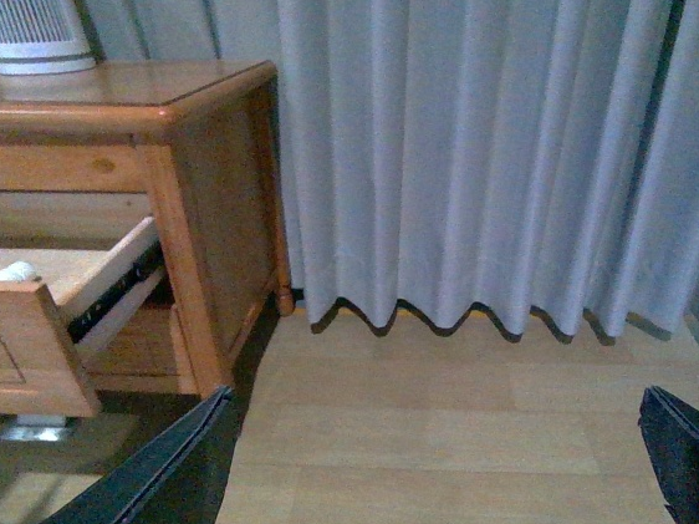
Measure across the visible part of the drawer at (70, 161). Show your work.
Real size: about 5.0 cm
Edge pixels: (70, 146), (70, 191)
Apparent size = 191 - 146 = 45 px
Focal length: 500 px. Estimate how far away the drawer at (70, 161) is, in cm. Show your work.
Depth = focal length * real size / apparent size = 500 * 5.0 / 45 = 55.6 cm
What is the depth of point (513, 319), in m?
0.95
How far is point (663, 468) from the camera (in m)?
0.09
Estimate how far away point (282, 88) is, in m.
0.80
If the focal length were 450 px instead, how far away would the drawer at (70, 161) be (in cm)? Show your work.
Depth = focal length * real size / apparent size = 450 * 5.0 / 45 = 50.0 cm
